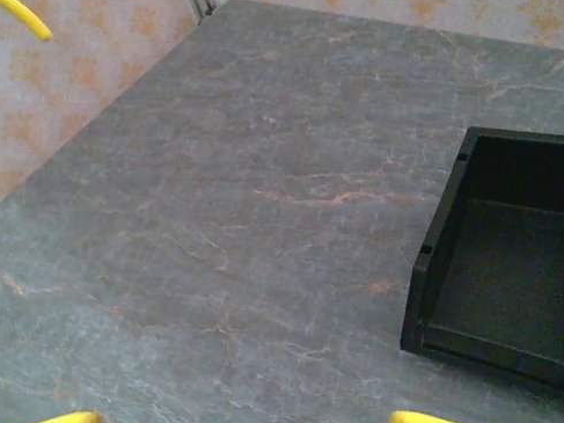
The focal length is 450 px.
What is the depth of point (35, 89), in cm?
71.2
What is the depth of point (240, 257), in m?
0.466
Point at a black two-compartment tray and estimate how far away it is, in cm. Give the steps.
Pixel: (510, 289)
Endpoints: (504, 373), (526, 133)
Size in the image = √((526 − 504)² + (373 − 133)²) = 241 px
Real size ≈ 17.9 cm
Distance from the camera = focal length × real size / size in the image = 450 × 17.9 / 241 = 33.4 cm
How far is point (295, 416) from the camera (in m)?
0.361
